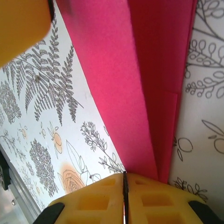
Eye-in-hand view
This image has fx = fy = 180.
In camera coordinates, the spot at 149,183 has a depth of eight centimetres.
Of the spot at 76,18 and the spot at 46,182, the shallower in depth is the spot at 76,18.
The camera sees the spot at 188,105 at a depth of six centimetres.
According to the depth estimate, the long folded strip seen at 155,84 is six centimetres from the camera.
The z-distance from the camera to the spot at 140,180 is eight centimetres.
